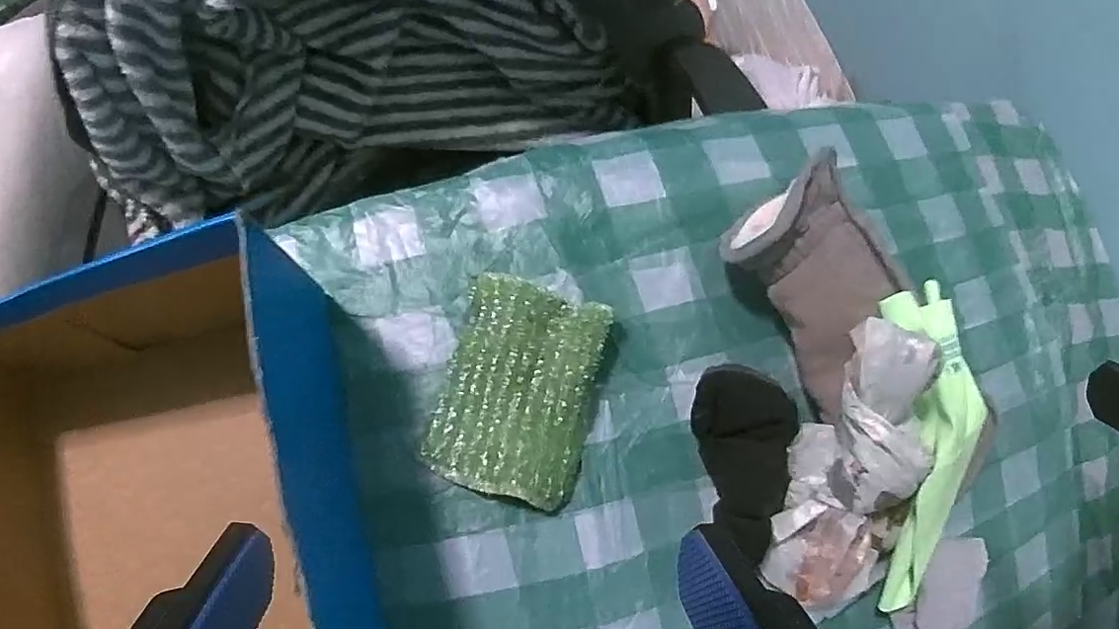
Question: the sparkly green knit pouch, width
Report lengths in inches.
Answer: 2.8 inches

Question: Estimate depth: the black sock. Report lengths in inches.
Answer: 10.2 inches

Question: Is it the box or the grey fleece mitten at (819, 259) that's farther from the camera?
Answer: the box

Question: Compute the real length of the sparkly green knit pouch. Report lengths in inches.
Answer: 4.1 inches

